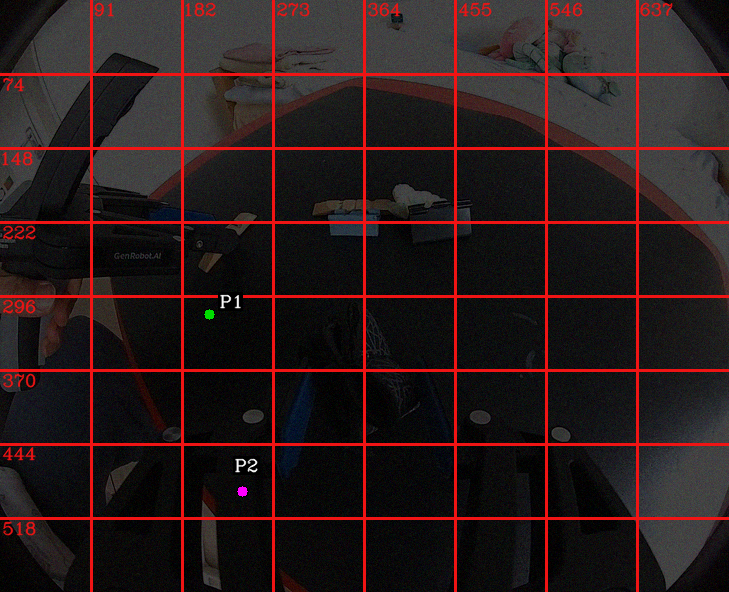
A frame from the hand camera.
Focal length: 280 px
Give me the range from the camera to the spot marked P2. approximately 4.4 centimeters
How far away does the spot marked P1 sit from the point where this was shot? approximately 15.9 centimeters
